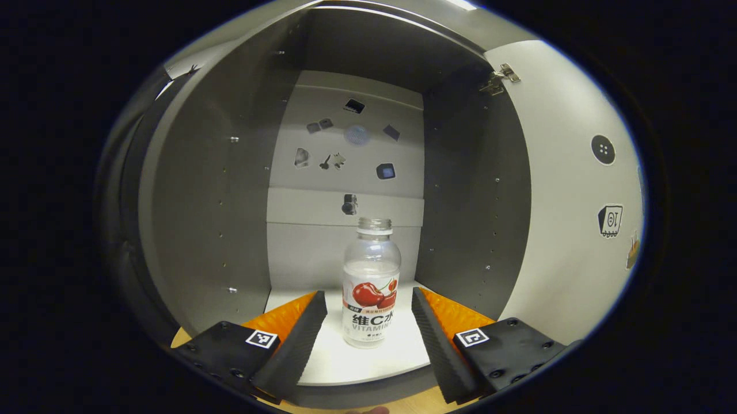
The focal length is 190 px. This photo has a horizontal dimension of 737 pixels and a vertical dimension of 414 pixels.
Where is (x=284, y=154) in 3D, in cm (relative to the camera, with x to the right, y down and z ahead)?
(-18.1, -13.2, 34.3)

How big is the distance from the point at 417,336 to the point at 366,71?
0.647m

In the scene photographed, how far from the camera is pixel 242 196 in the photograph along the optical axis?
0.184 meters

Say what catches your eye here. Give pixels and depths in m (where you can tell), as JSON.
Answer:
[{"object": "clear bottle", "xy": [371, 281]}, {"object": "white cabinet shelf", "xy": [368, 363]}, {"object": "grey cabinet walls", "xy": [201, 218]}, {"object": "door", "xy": [569, 190]}, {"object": "back panel", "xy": [346, 156], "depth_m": 0.389}, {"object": "hinge", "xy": [500, 77]}]

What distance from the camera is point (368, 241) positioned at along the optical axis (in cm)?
18.2

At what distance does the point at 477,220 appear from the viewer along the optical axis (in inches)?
11.39

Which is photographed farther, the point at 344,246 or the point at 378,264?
the point at 344,246

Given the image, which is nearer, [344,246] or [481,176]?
[481,176]

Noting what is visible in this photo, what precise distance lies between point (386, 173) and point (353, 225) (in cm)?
15.2

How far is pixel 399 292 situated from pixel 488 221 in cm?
25.9

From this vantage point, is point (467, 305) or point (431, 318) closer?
point (431, 318)

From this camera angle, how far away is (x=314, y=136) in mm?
365

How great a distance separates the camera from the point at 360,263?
0.580 feet

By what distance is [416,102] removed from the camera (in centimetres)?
44.5

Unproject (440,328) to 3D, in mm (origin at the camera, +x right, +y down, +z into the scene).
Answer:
(40, 78, 81)

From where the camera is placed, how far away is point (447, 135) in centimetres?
36.6

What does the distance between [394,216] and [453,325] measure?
342 mm

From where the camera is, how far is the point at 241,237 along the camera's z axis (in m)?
0.184
